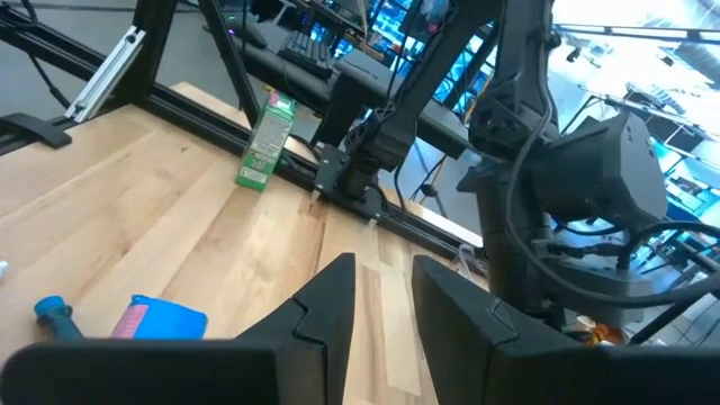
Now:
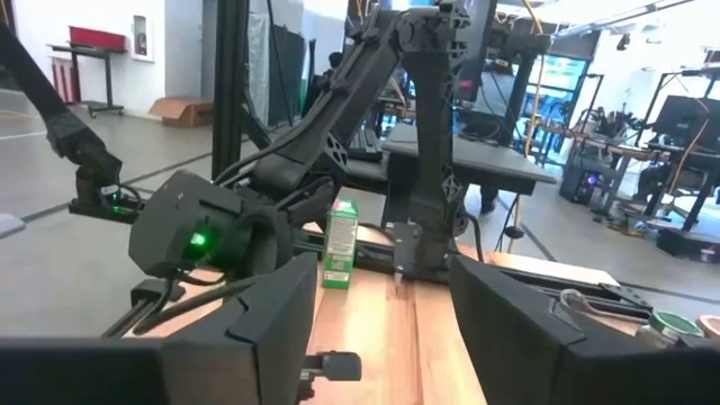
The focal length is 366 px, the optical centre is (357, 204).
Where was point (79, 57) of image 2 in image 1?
out of view
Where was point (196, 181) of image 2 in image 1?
moved
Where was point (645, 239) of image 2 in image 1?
hidden
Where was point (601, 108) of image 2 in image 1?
hidden
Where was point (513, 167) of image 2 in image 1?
[452, 129]
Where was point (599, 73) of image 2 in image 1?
hidden
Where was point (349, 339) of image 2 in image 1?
[251, 238]
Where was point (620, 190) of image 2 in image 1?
hidden
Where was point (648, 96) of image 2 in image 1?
[573, 110]
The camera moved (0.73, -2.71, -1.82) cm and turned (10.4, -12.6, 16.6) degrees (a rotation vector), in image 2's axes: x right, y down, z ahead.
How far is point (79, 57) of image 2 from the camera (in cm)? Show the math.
Same point in image 1: out of view, so can't triangulate
Depth ~ 479.4 cm
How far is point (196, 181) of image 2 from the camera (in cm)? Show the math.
Same point in image 1: it moved, so can't triangulate
Depth ~ 26.0 cm
